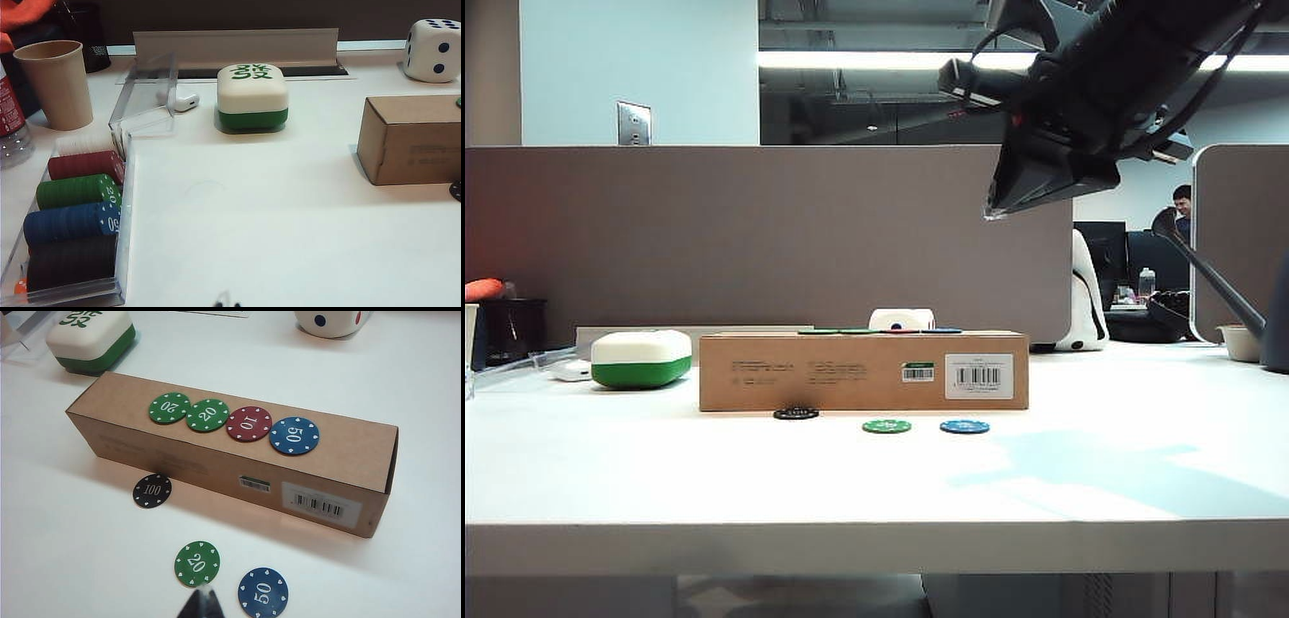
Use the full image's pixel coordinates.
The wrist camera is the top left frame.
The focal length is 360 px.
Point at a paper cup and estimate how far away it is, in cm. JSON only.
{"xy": [55, 80], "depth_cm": 41.5}
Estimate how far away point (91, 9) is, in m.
0.602
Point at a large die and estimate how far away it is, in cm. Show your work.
Location: (437, 49)
Edge pixels: (431, 83), (444, 18)
Size in the image = sqrt((444 - 431)^2 + (83 - 18)^2) = 66 px
Actual size ≈ 10.5 cm
Depth = focal length * actual size / size in the image = 360 * 10.5 / 66 = 57.3 cm
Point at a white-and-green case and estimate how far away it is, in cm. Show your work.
Location: (252, 98)
Edge pixels: (217, 99), (288, 99)
Size in the image = 288 - 217 = 71 px
Actual size ≈ 8.3 cm
Depth = focal length * actual size / size in the image = 360 * 8.3 / 71 = 42.1 cm
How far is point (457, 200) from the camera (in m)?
0.336
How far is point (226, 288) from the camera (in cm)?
25.8
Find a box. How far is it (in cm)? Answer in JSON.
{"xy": [430, 140], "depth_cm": 33.2}
